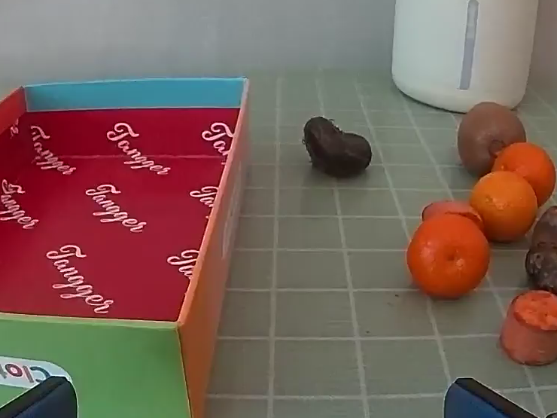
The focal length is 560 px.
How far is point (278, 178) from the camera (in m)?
0.359
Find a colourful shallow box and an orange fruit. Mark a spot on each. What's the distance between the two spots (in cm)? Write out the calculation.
Colourful shallow box: at (68, 234), depth ≈ 30.5 cm
Orange fruit: at (448, 248), depth ≈ 24.3 cm
Offset in the image plane ≈ 19.3 cm
Depth offset = 30.5 - 24.3 = 6.2 cm
Total distance = √(offset in the image plane² + depth offset²) = √(19.3² + 6.2²) = 20.3 cm
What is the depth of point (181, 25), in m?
0.542
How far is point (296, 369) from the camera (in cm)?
22.6
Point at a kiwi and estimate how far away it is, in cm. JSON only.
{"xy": [490, 126], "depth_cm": 33.4}
